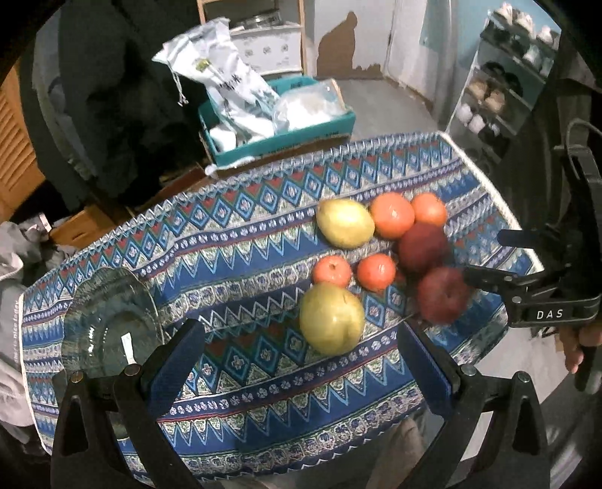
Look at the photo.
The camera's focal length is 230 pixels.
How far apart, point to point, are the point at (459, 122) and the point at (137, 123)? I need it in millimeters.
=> 1346 millimeters.
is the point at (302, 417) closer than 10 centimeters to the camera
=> No.
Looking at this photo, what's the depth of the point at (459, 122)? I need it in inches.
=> 32.5 inches.
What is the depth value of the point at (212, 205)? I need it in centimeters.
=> 32.2 centimeters.
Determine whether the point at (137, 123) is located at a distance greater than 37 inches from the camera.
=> No.
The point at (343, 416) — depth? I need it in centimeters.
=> 20.3 centimeters.
